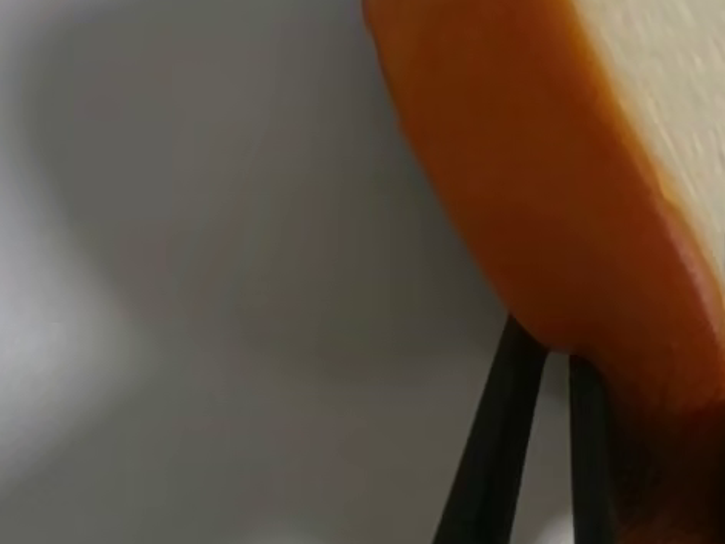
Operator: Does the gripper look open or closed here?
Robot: Slightly open, nearly closed
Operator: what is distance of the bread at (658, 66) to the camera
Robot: 4.4 inches
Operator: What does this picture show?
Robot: Two dark gripper fingers touch the orange-brown edge of a pale-topped object that looks like bread, over a plain grey-white surface.
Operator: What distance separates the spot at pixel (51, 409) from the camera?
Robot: 4.9 inches
